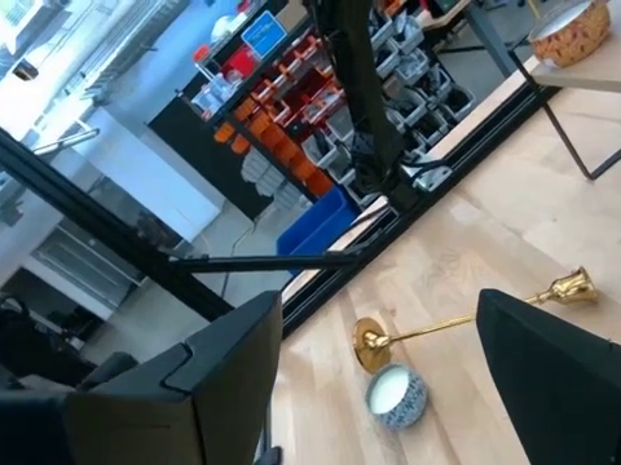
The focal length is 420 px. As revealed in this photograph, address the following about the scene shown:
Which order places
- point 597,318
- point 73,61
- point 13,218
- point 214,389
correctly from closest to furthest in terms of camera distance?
point 214,389 → point 597,318 → point 73,61 → point 13,218

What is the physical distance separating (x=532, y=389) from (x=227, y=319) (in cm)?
6.1

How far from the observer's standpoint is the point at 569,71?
348 mm

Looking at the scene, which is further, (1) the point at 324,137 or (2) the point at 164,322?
(2) the point at 164,322

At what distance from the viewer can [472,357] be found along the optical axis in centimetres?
40.7

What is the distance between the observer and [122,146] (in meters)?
4.847

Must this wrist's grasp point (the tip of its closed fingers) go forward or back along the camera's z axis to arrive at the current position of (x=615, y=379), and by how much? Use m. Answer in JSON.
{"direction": "back", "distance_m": 0.051}

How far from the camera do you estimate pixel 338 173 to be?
234.3cm

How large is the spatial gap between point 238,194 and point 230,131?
6.909 ft

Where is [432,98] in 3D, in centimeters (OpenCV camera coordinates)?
(65.6, -71.5, 219.6)

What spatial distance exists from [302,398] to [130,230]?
0.362 m

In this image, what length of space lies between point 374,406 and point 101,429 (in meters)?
0.418

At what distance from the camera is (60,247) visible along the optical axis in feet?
15.203

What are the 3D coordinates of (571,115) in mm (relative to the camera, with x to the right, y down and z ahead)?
(365, -164, 559)

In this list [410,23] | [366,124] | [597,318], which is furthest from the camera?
[410,23]

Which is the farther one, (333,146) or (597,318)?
(333,146)

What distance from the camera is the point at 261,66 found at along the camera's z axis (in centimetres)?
214.9

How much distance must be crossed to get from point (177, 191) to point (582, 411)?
5263 millimetres

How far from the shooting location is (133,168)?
4.925 m

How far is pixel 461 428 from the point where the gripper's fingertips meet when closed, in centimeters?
32.2

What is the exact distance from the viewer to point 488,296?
9.8cm

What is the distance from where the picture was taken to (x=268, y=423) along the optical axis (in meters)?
0.598

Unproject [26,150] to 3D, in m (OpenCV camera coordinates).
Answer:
(-0.392, -0.114, 0.602)

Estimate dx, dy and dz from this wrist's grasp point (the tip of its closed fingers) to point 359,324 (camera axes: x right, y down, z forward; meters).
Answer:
(0.039, 0.089, 0.378)

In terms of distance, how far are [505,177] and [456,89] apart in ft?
6.145

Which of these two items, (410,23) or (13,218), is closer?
(410,23)

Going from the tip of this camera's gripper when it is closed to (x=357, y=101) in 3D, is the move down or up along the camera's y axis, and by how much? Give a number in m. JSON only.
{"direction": "up", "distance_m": 0.199}
